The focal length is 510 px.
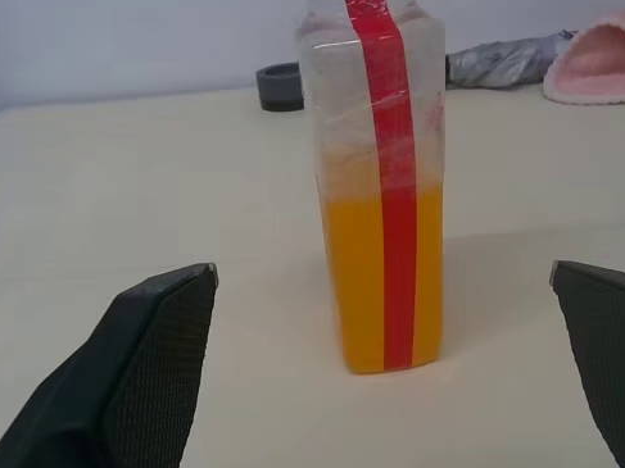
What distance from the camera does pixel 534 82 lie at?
51.3cm

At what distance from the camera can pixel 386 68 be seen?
0.485 feet

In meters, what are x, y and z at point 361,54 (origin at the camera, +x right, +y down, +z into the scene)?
(0.014, -0.052, 0.146)

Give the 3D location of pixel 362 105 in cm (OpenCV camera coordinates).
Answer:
(1.5, -3.9, 15.3)

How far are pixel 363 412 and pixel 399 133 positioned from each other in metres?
0.109

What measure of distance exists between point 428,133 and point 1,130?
0.601 metres

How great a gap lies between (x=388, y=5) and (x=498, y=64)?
0.406m

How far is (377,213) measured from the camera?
169 millimetres

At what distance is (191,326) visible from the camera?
89 mm

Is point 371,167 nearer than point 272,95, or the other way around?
point 371,167

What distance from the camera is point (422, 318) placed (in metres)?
0.194

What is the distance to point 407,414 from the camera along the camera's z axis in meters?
0.192

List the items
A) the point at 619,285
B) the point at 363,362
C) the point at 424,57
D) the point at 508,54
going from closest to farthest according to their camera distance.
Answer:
the point at 619,285 → the point at 424,57 → the point at 363,362 → the point at 508,54

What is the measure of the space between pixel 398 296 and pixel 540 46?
433 millimetres

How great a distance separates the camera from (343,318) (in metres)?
0.194

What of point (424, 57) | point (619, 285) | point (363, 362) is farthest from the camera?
point (363, 362)

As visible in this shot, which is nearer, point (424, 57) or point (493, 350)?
point (424, 57)

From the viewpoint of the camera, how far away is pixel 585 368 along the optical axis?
0.290 ft

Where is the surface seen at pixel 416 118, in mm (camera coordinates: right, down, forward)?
(32, -36, 155)

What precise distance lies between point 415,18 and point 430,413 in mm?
141

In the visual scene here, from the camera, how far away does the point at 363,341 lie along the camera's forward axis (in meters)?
0.197

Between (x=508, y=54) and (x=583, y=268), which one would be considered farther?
(x=508, y=54)

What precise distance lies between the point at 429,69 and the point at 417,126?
17mm
